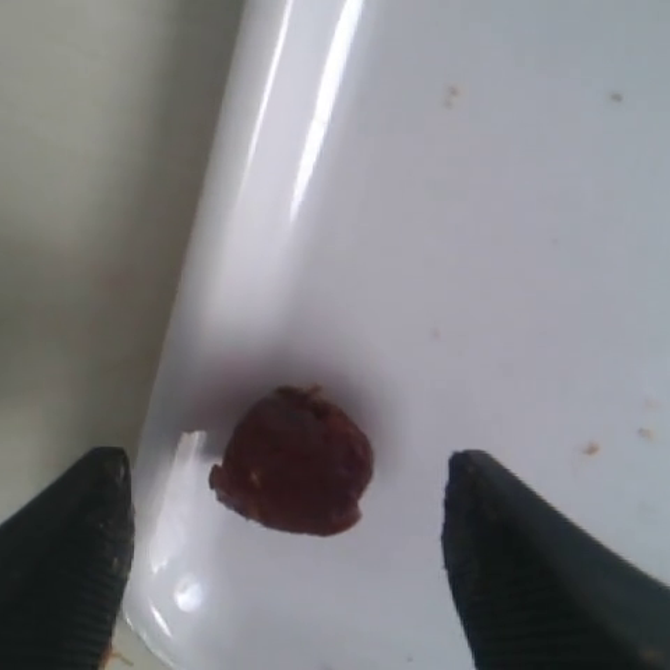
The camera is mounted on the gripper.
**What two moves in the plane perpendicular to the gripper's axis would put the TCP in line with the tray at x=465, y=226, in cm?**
3.3 centimeters right; 4.2 centimeters up.

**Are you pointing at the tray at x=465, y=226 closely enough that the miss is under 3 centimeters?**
No

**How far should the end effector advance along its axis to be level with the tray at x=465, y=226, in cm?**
1.9 centimeters forward.

